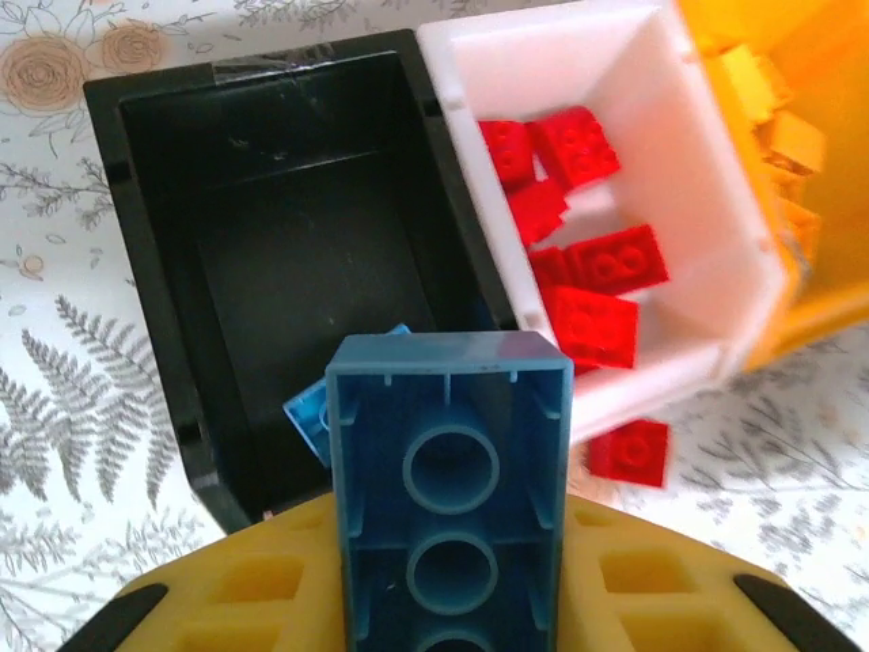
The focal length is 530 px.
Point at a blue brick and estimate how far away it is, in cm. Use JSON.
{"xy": [451, 421], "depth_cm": 7.1}
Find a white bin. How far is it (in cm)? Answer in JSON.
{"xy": [617, 57], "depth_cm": 25.5}
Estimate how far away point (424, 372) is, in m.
0.067
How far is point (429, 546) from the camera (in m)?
0.081
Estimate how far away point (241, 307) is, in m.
0.246
